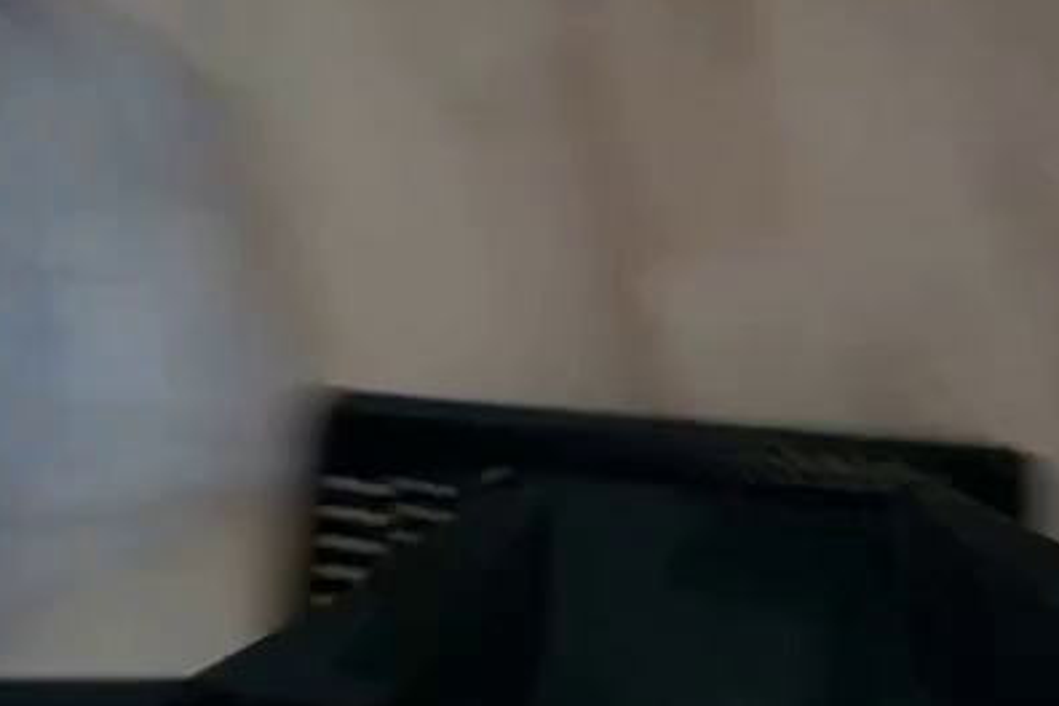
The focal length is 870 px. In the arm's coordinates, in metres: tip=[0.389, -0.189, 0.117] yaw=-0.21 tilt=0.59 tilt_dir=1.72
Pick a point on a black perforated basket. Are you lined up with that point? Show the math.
Black perforated basket: at (653, 453)
Going straight down, the gripper lands at: (804, 538)
Error right in the picture ≈ -0.039 m
Error up in the picture ≈ 0.022 m
Picture right, in the arm's axes = (cos(yaw), sin(yaw)) = (cos(-0.21), sin(-0.21)) = (0.978, -0.208)
Picture up, in the arm's axes = (-sin(yaw), cos(yaw)) = (0.208, 0.978)
Move = error right × picture right + error up × picture up = -0.039 × (0.978, -0.208) + 0.022 × (0.208, 0.978) = (-0.034, 0.030) m
Goal = tip + move = (0.389, -0.189) + (-0.034, 0.030) = (0.355, -0.159) m
Length of the move = √((-0.034)² + 0.030²) = 0.045 m
Lined up (within 0.02 m)? 0.045 ≥ 0.02, so no
